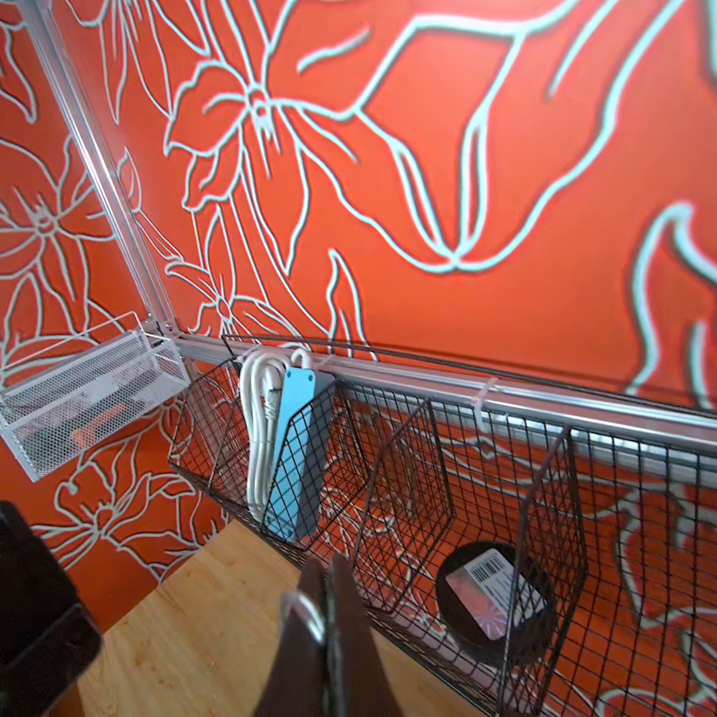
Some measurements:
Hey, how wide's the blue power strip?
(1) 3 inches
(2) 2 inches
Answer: (2)
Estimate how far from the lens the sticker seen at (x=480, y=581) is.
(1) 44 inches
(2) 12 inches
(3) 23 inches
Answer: (2)
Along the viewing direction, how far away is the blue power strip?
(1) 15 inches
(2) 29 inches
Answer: (1)
